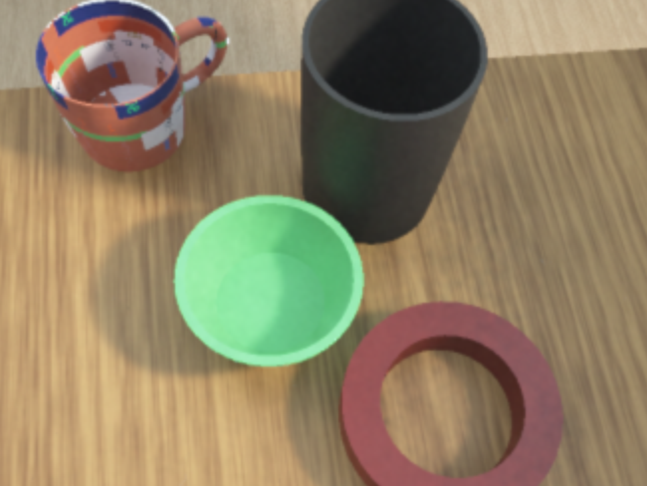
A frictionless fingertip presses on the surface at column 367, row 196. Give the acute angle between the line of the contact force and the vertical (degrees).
about 88°
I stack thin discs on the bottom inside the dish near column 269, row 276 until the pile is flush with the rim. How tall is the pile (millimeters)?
about 32 millimetres
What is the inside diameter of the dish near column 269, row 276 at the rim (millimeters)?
about 89 millimetres
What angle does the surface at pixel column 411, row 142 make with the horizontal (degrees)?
about 89°
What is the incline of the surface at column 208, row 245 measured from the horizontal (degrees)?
about 70°
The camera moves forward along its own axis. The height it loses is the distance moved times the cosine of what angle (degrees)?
about 29°
